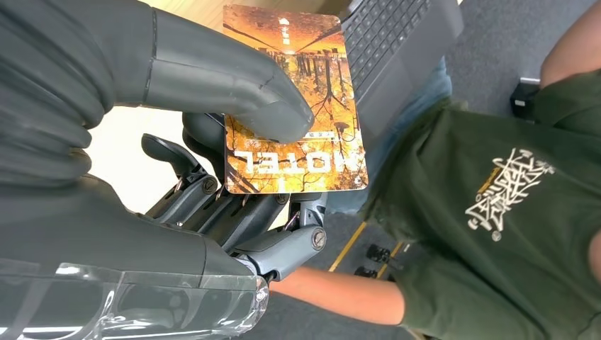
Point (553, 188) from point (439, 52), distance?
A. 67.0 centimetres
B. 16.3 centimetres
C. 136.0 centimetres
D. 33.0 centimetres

D

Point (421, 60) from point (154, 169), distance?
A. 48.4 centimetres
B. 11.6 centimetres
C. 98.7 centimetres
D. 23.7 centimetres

A

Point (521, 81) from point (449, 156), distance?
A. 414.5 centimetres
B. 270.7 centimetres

B

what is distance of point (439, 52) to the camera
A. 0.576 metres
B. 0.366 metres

A

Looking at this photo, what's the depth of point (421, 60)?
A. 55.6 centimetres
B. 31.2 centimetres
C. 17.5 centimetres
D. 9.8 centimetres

A

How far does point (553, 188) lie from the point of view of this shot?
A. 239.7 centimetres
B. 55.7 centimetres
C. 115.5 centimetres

B

